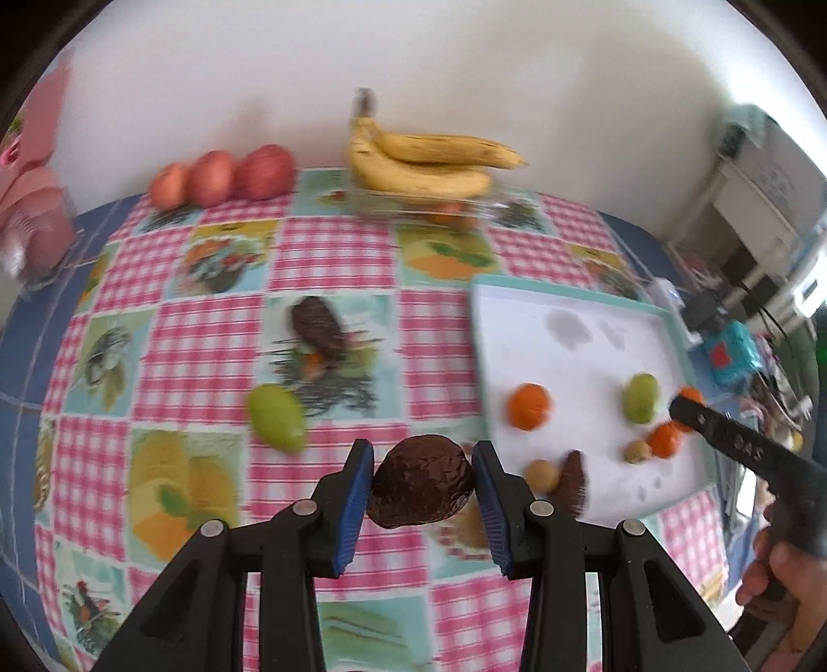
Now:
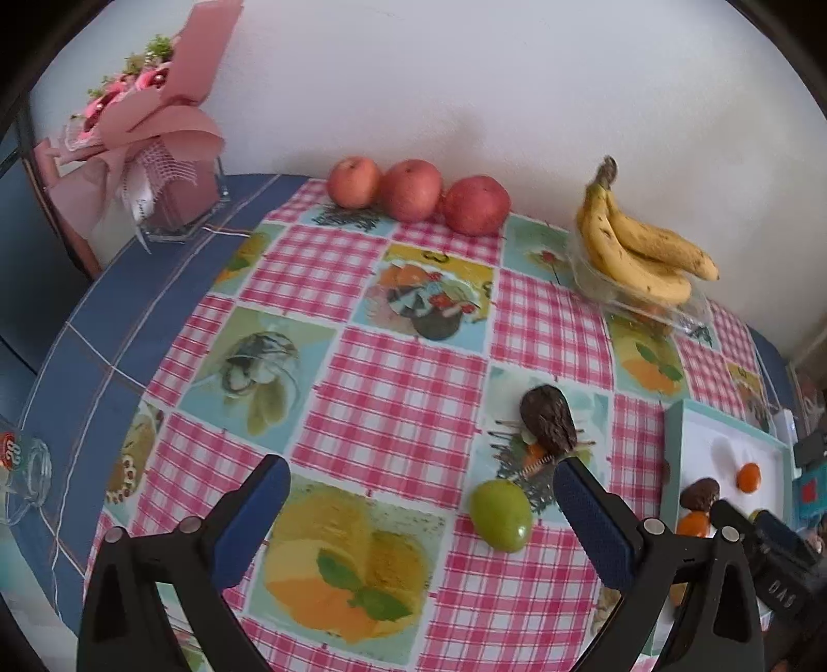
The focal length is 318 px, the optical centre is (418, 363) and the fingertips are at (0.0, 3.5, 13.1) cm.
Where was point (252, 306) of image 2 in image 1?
[101, 314]
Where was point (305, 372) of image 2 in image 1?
[136, 350]
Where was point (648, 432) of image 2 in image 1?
[448, 318]
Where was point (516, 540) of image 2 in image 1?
[289, 438]
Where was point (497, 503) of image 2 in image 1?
[257, 404]
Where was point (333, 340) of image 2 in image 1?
[152, 319]
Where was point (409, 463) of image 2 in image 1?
[209, 395]
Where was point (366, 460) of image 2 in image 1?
[178, 402]
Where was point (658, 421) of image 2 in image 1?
[459, 305]
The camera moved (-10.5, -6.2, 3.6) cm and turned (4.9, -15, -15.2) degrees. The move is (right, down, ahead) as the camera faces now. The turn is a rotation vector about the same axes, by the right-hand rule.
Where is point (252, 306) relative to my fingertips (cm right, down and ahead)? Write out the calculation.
Same point in image 1: (101, 314)
Lens distortion: too large to triangulate
Depth ≈ 26.9 cm
Right of the camera ≈ -15.8 cm
Down from the camera ≈ -5.5 cm
Offset = (right, down, depth) - fingertips = (-15.8, -5.5, 26.9) - (0.0, 3.5, 13.1) = (-15.8, -9.0, 13.8) cm
Is that point where the fingertips would close? no
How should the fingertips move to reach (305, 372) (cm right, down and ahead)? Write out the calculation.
Same point in image 1: (136, 350)
Lens distortion: too large to triangulate
Depth ≈ 24.0 cm
Right of the camera ≈ -9.0 cm
Down from the camera ≈ 0.7 cm
Offset = (right, down, depth) - fingertips = (-9.0, 0.7, 24.0) - (0.0, 3.5, 13.1) = (-9.0, -2.8, 10.9) cm
Is that point where the fingertips would close? no
